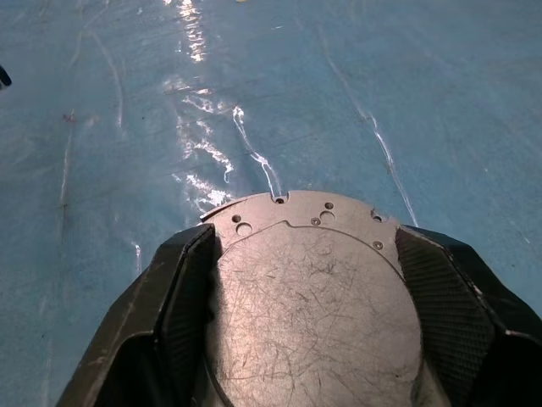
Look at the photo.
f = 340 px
From the look of it, the surface at x=262, y=244 is 0.097 meters from the camera.
The surface at x=400, y=216 appears at a camera distance of 0.147 meters.
From the look of it, the surface at x=115, y=277 is 0.142 meters from the camera.
As the crow flies, the surface at x=400, y=216 to the surface at x=262, y=244 is 0.079 meters.
The z-distance from the camera to the surface at x=375, y=169 is 0.163 meters.
From the viewpoint of this photo, the surface at x=254, y=134 is 0.185 meters away.
